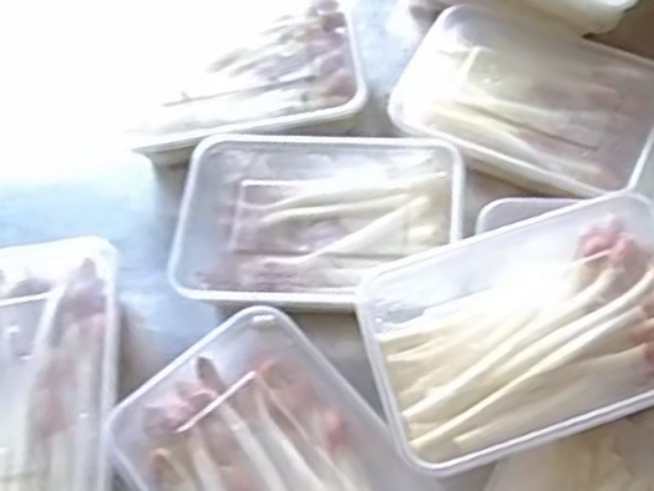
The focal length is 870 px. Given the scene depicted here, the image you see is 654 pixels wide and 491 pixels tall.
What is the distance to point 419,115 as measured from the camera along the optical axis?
0.541 meters

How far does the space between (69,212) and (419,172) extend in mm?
228

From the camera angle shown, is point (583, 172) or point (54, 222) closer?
point (583, 172)

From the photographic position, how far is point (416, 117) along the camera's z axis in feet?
1.773

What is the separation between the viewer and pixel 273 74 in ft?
1.845

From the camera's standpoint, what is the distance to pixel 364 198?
0.519 m

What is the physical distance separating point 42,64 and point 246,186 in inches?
8.43

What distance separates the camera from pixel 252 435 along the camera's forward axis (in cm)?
47.1

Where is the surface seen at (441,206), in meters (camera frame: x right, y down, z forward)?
(0.069, -0.024, 0.513)

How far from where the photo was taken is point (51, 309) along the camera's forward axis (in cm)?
51.6

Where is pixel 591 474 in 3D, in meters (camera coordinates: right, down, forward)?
(0.137, 0.119, 0.440)

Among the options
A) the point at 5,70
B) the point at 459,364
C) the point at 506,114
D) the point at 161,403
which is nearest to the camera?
the point at 459,364

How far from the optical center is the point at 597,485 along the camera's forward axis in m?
0.437

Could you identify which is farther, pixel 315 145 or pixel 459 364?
pixel 315 145

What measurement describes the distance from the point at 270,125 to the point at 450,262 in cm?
15.7

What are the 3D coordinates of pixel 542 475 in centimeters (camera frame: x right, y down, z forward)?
(11.1, 11.8, 43.8)

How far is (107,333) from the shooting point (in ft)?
1.648

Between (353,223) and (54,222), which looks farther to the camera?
(54,222)

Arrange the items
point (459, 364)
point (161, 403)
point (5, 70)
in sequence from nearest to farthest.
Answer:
point (459, 364) < point (161, 403) < point (5, 70)

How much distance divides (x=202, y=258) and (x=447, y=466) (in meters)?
0.198

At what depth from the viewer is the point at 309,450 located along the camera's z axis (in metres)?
0.462

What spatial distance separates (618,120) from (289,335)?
0.786 ft

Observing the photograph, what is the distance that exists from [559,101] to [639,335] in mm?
182
